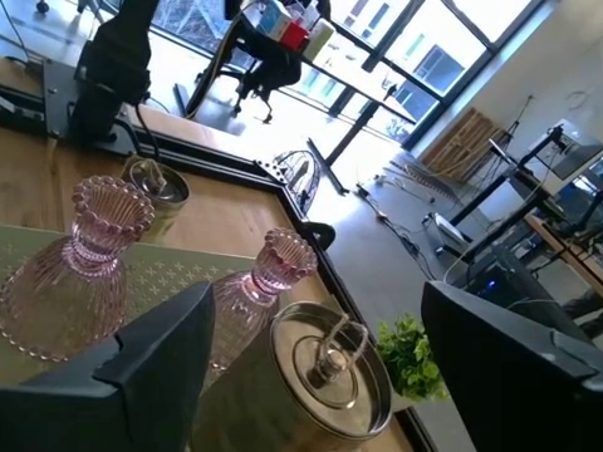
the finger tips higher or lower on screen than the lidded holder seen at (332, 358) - Higher.
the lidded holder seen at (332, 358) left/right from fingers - 1.1 cm to the right.
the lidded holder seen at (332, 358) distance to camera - 20.6 cm.
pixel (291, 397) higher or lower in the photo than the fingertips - Lower.
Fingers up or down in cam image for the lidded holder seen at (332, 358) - Down.
